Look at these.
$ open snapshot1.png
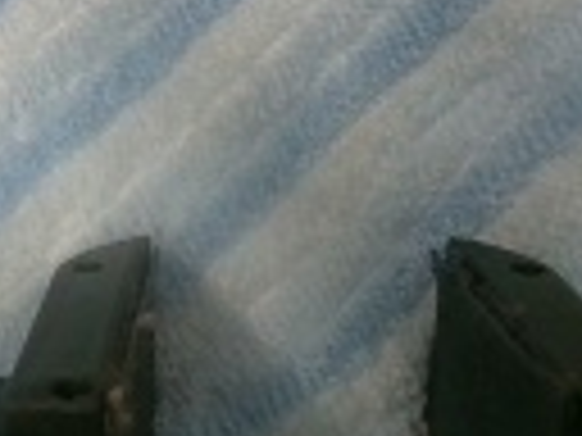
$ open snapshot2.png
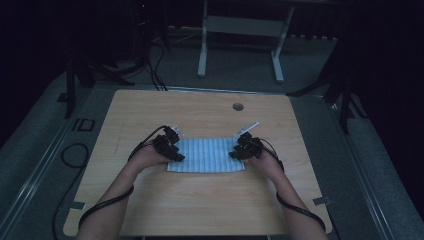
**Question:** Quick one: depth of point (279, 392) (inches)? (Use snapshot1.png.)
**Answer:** From where the picture was taken, point (279, 392) is about 4 inches away.

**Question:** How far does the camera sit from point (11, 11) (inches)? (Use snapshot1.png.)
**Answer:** The depth of point (11, 11) is 5 inches.

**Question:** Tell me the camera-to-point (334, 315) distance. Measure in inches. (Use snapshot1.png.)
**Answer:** In camera coordinates, point (334, 315) has a depth of 4 inches.

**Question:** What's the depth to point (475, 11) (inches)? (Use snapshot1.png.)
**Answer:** Point (475, 11) appears at a camera distance of 5 inches.

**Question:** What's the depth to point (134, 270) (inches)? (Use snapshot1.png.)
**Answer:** Relative to the camera, point (134, 270) sits at a depth of 4 inches.

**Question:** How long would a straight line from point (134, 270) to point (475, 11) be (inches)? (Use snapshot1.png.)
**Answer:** The Euclidean distance from point (134, 270) to point (475, 11) measures 2 inches.

